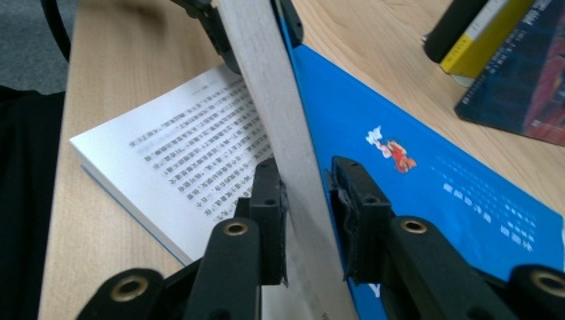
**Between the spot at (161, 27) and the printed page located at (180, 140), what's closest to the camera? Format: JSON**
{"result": "printed page located at (180, 140)"}

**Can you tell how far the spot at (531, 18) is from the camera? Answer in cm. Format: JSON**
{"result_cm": 21.5}

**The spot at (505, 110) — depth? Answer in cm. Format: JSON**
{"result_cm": 26.0}

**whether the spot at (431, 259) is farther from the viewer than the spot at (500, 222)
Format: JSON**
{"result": false}

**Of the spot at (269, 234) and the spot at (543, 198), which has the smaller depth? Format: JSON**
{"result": "spot at (269, 234)"}

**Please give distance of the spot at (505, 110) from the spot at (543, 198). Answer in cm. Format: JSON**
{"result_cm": 8.1}

